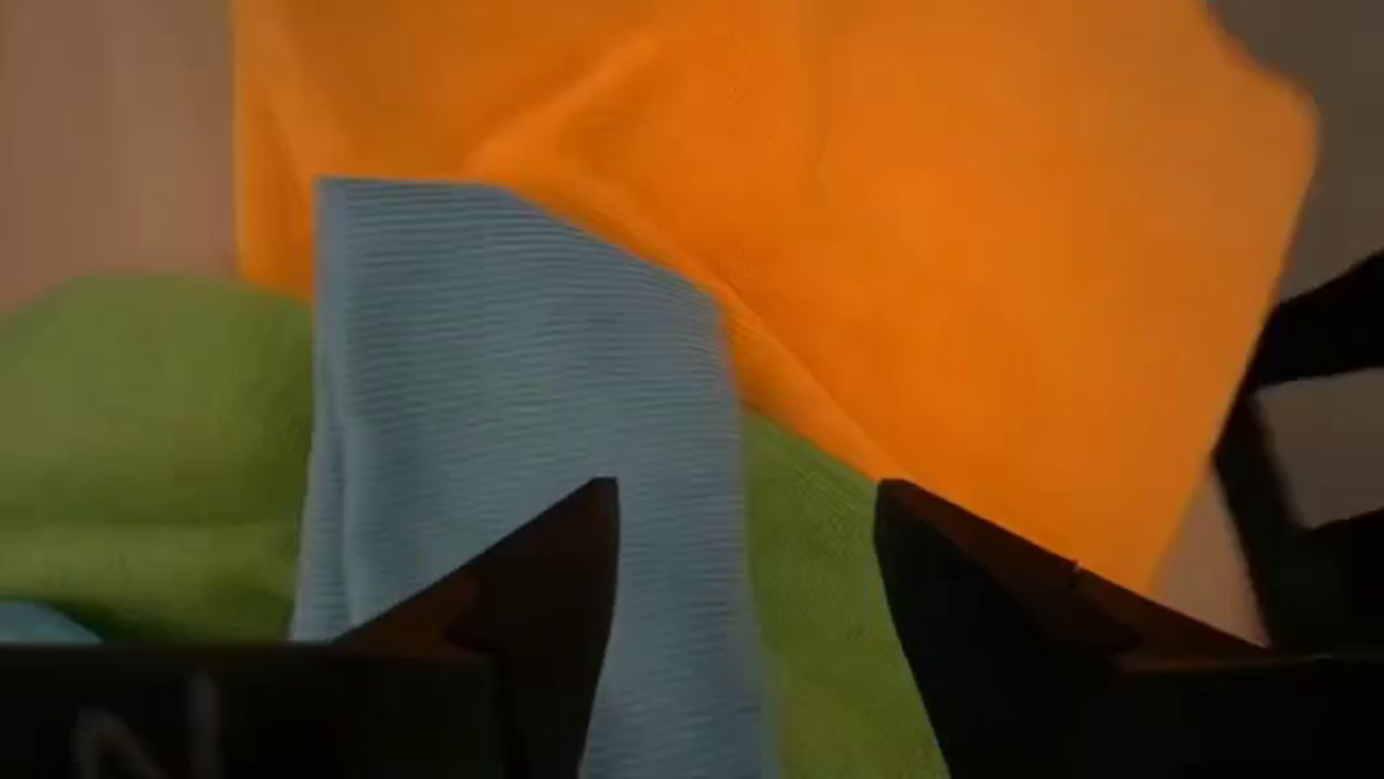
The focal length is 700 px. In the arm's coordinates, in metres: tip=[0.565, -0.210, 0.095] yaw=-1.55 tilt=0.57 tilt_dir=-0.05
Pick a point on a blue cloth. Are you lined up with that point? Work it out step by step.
Blue cloth: pixel (526, 371)
Spot straight below the gripper: (739, 528)
Error right in the image ~ -0.044 m
Error up in the image ~ 0.031 m
Image right, in the arm's axes = (cos(yaw), sin(yaw)) = (cos(-1.55), sin(-1.55)) = (0.021, -1.000)
Image up, in the arm's axes = (-sin(yaw), cos(yaw)) = (1.000, 0.021)
Move = error right * image right + error up * image up = -0.044 * (0.021, -1.000) + 0.031 * (1.000, 0.021) = (0.030, 0.045) m
Goal = tip + move = (0.565, -0.210) + (0.030, 0.045) = (0.595, -0.165) m
Distance to move = sqrt(0.030**2 + 0.045**2) = 0.054 m
Lined up (within 0.02 m)? 0.054 >= 0.02, so no
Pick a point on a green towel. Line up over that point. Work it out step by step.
Green towel: pixel (156, 364)
Spot straight below the gripper: (739, 528)
Error right in the image ~ -0.138 m
Error up in the image ~ 0.040 m
Image right, in the arm's axes = (cos(yaw), sin(yaw)) = (cos(-1.55), sin(-1.55)) = (0.021, -1.000)
Image up, in the arm's axes = (-sin(yaw), cos(yaw)) = (1.000, 0.021)
Move = error right * image right + error up * image up = -0.138 * (0.021, -1.000) + 0.040 * (1.000, 0.021) = (0.037, 0.139) m
Goal = tip + move = (0.565, -0.210) + (0.037, 0.139) = (0.602, -0.071) m
Distance to move = sqrt(0.037**2 + 0.139**2) = 0.144 m
Lined up before moving (within 0.02 m)? 0.144 >= 0.02, so no
